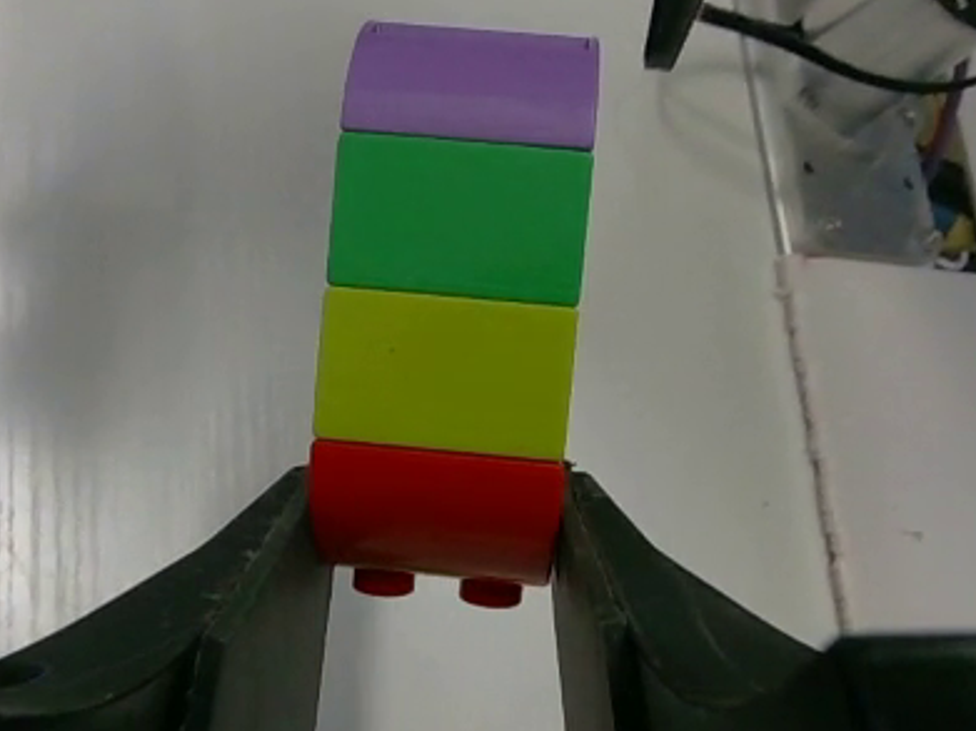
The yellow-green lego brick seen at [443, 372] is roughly 0.018 meters across.
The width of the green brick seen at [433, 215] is 0.019 meters.
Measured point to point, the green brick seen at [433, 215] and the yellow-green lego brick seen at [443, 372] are 0.019 meters apart.
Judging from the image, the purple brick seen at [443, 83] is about 0.031 meters long.
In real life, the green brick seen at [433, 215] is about 0.031 meters long.
